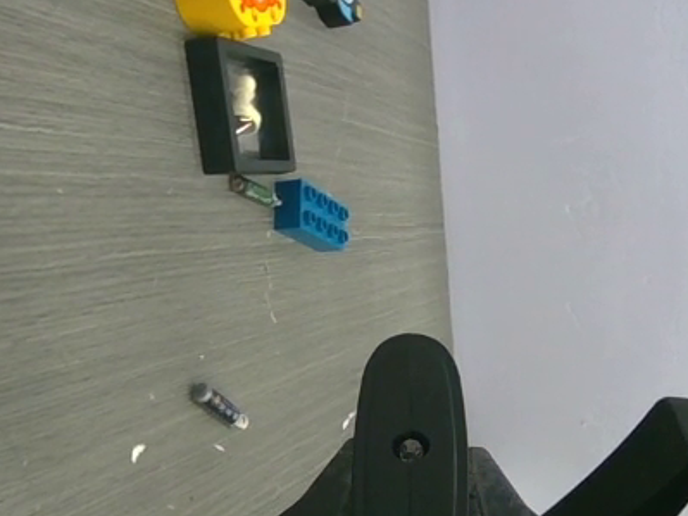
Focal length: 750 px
To grasp the blue brick, the gripper must open about 4.1 centimetres.
From where the picture was taken, the blue brick is about 46.6 centimetres away.
The camera's distance to the dark grey battery located at [218, 406] comes out to 39.3 centimetres.
Going straight from the blue brick located at [309, 220] to the dark grey battery located at [218, 406] covers 13.8 centimetres.
